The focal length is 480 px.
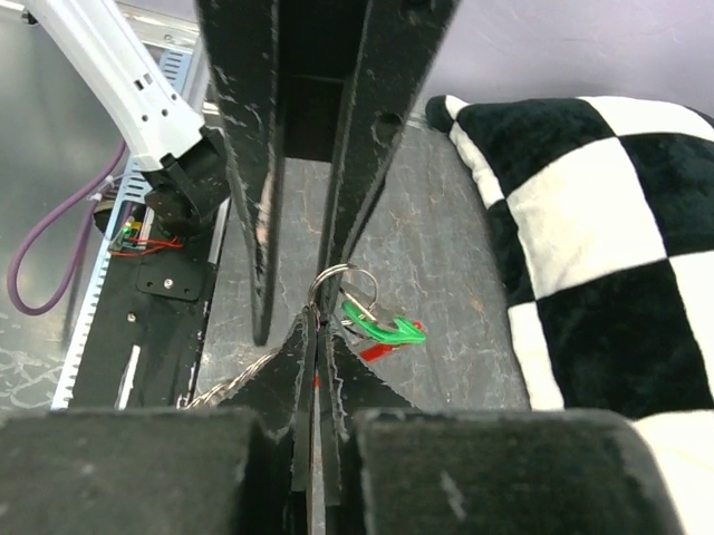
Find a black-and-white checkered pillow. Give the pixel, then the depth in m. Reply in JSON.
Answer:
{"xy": [634, 223], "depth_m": 0.529}

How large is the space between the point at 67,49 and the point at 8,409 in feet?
1.087

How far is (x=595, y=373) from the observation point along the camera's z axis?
1.728 ft

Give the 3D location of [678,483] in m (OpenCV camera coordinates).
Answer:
(0.298, 0.201, 0.466)

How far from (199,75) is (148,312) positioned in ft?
1.115

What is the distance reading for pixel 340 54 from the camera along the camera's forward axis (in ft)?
0.433

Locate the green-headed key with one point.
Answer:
(388,332)

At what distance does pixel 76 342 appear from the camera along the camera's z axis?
18.58 inches

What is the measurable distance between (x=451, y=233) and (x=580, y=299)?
18.9 cm

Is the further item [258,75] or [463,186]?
[463,186]

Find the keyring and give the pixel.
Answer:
(335, 279)

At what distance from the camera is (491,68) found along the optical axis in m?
0.726

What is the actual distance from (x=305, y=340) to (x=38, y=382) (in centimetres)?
45.5

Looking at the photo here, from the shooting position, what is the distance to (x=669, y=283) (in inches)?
19.94

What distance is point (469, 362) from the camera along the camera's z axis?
23.83 inches

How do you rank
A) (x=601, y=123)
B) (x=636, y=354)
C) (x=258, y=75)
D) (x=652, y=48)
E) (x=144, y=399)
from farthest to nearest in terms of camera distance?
1. (x=652, y=48)
2. (x=601, y=123)
3. (x=636, y=354)
4. (x=144, y=399)
5. (x=258, y=75)

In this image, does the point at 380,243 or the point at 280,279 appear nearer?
the point at 280,279

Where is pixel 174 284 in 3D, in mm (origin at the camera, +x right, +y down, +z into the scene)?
(-201, 19, 517)

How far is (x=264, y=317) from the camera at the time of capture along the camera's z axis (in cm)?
16.1

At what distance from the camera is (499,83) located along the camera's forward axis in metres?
0.751
